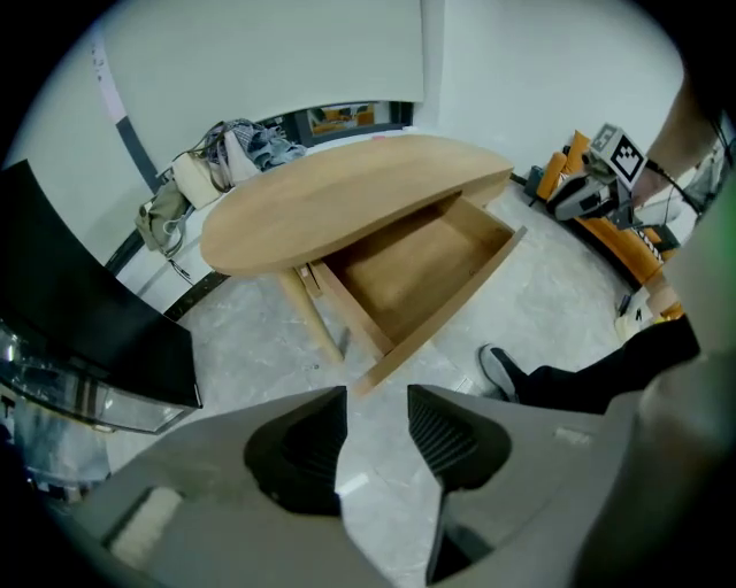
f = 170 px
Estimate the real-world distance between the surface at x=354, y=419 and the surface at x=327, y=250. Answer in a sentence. Taking depth into account, the surface at x=354, y=419 and the surface at x=327, y=250 are 19.4 inches apart.
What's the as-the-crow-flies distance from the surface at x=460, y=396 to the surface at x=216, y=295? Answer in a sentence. Between the surface at x=460, y=396 and the surface at x=216, y=295, the distance is 42.6 inches.
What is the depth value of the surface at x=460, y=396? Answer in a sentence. The distance between the camera and the surface at x=460, y=396 comes out to 2.9 inches.
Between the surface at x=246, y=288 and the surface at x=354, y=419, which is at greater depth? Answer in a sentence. Of the surface at x=246, y=288 and the surface at x=354, y=419, the one with the larger depth is the surface at x=246, y=288.
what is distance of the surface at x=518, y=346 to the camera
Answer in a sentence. In camera coordinates, the surface at x=518, y=346 has a depth of 20.6 inches.
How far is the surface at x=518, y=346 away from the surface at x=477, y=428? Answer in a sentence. The distance of the surface at x=518, y=346 from the surface at x=477, y=428 is about 27.8 inches.
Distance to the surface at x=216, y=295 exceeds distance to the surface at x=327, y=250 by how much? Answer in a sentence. The camera's distance to the surface at x=216, y=295 is greater than its distance to the surface at x=327, y=250 by 21.4 inches.
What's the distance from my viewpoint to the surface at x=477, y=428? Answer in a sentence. The range from the camera to the surface at x=477, y=428 is 2.0 inches.
